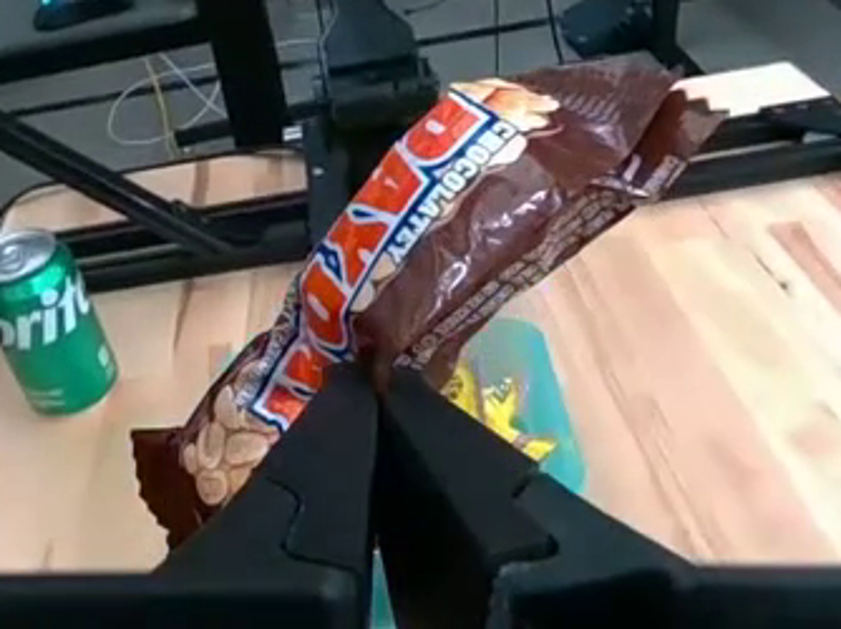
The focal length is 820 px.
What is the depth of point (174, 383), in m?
0.570
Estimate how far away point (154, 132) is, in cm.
275.1
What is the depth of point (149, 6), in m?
1.021
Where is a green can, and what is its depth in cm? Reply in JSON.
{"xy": [31, 300], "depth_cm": 49.9}
